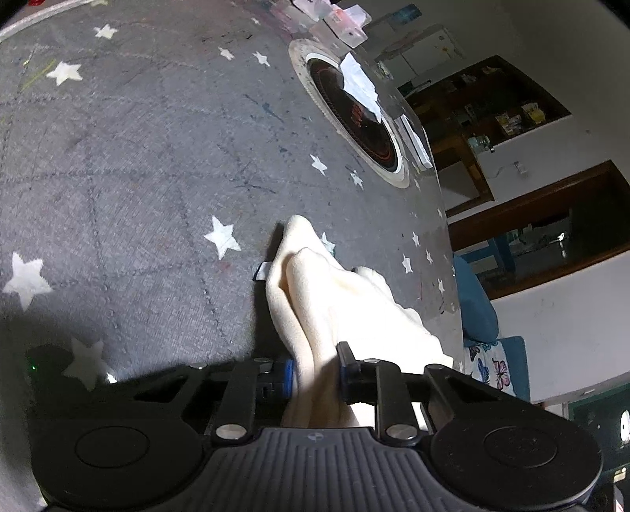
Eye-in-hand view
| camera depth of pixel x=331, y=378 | 0.136 metres |
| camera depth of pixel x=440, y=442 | 0.052 metres |
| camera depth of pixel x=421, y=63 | 3.251 metres |
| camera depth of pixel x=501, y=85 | 2.770 metres |
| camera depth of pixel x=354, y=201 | 0.295 metres |
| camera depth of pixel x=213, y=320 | 0.141 metres |
